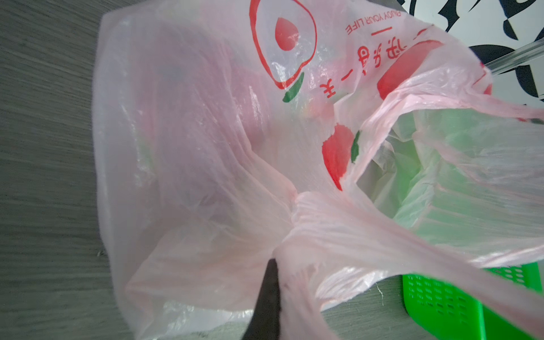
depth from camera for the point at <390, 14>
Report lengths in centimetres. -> about 16 centimetres
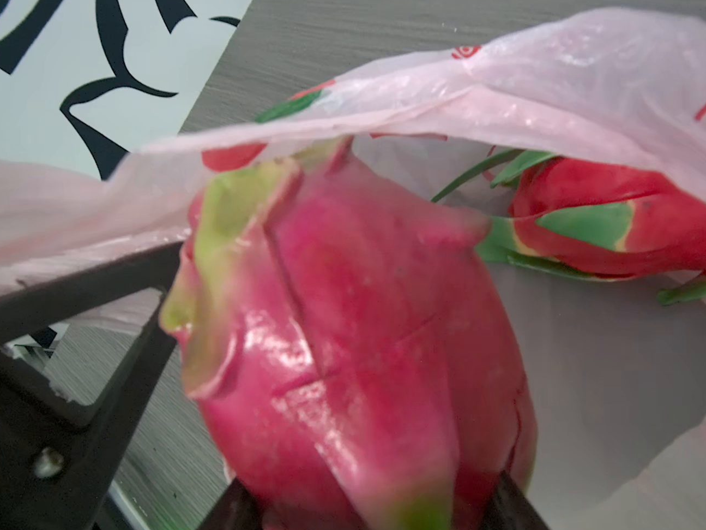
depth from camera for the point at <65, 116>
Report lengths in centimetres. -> about 43 centimetres
